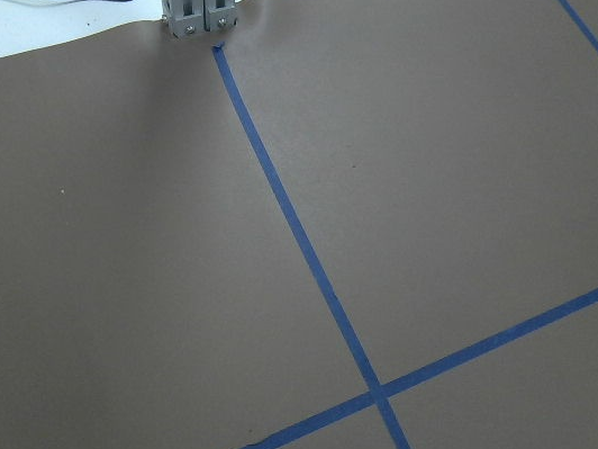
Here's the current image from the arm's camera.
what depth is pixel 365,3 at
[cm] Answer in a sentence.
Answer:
Measured from the camera, pixel 365,3 is 56.1 cm away.
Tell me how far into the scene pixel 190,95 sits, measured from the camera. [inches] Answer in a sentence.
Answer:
From the viewpoint of this photo, pixel 190,95 is 19.0 in away.
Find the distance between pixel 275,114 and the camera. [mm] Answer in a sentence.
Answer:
The range from the camera to pixel 275,114 is 488 mm.
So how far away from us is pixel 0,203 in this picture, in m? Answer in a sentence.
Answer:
The z-distance from the camera to pixel 0,203 is 0.416 m.
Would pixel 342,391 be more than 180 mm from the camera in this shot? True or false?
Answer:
true
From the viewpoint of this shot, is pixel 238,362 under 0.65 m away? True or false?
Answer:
true
